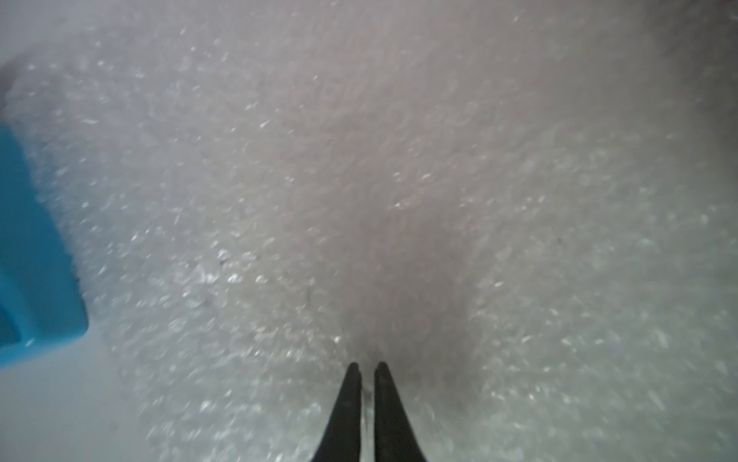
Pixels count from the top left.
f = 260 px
Prompt: Is the gap between the fingertips and the bubble wrap sheet at (436, 188) smaller than 200 mm? True or false?
Response: true

